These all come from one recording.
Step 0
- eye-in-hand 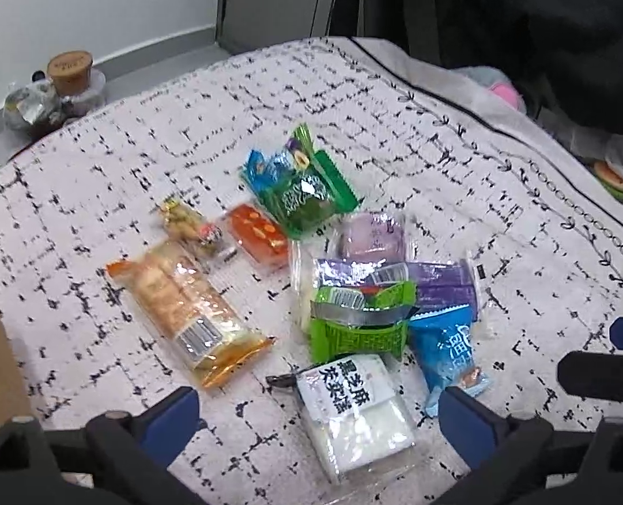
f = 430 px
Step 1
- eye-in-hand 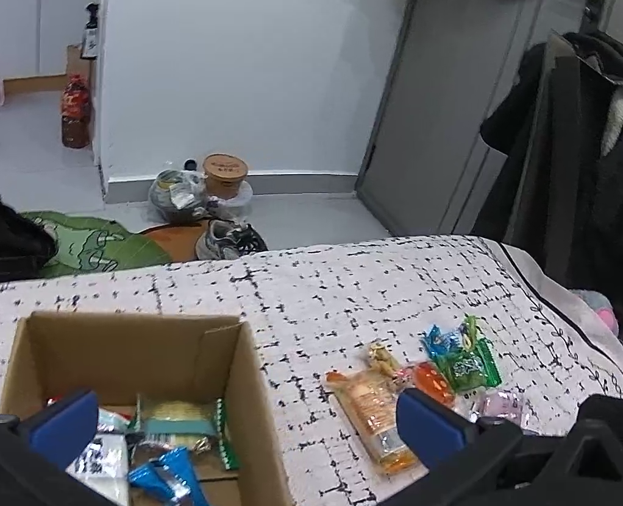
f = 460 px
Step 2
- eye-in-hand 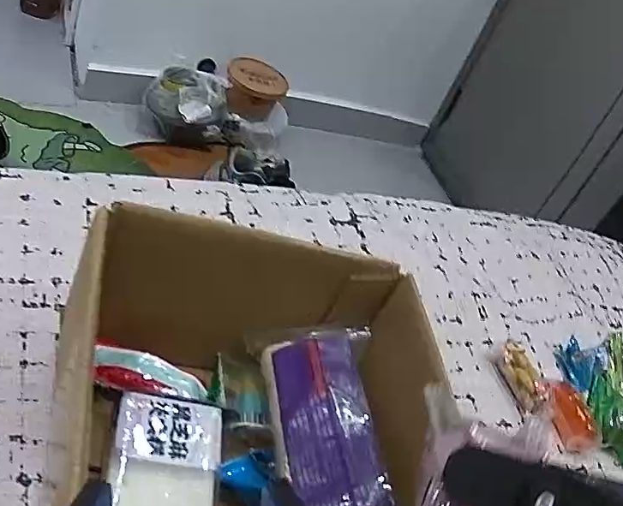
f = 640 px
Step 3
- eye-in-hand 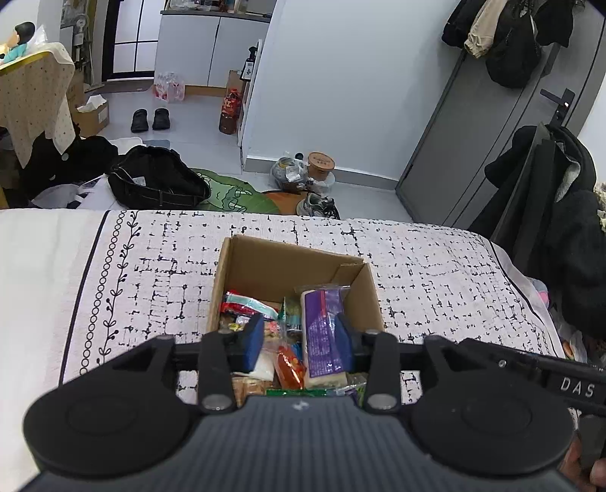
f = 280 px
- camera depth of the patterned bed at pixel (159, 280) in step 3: 327 mm
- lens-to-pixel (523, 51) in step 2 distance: 1455 mm
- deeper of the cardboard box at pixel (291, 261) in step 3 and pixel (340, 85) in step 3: pixel (340, 85) in step 3
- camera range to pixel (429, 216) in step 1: 1429 mm
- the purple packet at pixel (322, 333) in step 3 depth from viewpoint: 273 mm
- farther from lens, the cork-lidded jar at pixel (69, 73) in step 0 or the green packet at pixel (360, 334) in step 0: the cork-lidded jar
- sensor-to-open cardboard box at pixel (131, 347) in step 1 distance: 293 mm
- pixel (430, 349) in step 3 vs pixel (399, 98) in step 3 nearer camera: pixel (430, 349) in step 3
